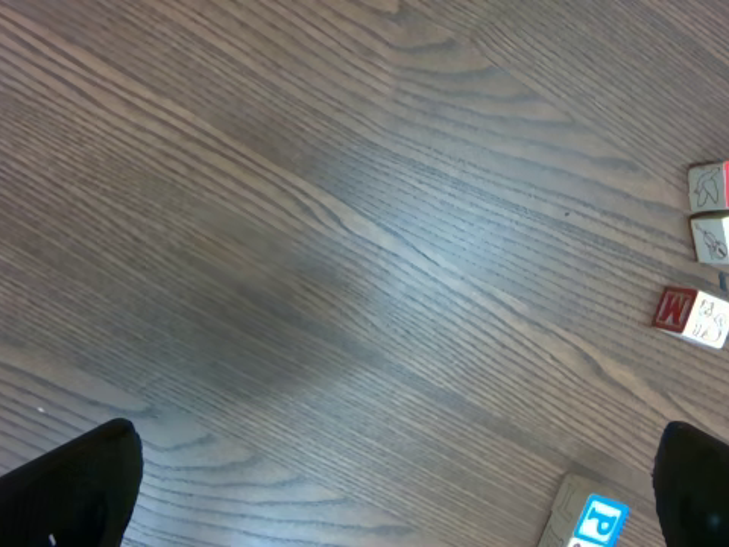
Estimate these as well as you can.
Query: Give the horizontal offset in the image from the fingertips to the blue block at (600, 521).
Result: Right 0.133 m.
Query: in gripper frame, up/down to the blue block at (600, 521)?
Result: Down 0.204 m.
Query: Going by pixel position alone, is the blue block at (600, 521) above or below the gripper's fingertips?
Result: Below.
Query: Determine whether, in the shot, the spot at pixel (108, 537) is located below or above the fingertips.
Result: Below.
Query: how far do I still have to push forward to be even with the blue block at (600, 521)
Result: 0.138 m.
